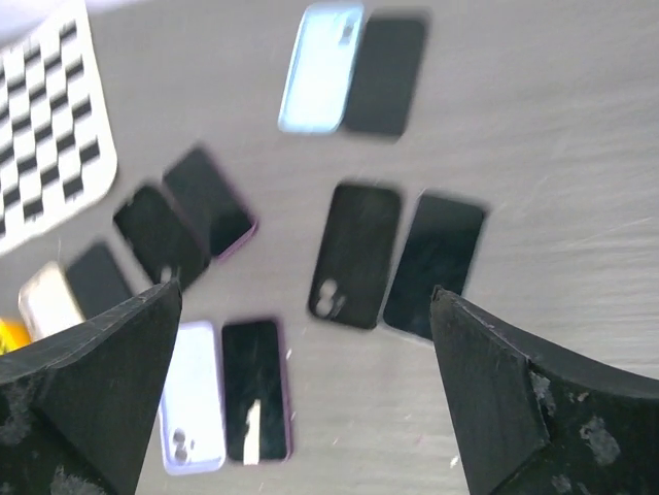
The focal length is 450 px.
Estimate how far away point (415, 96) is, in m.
0.48
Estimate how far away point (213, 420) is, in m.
0.48
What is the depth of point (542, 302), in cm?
40.2
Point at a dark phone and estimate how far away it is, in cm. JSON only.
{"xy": [352, 267], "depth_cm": 46.2}
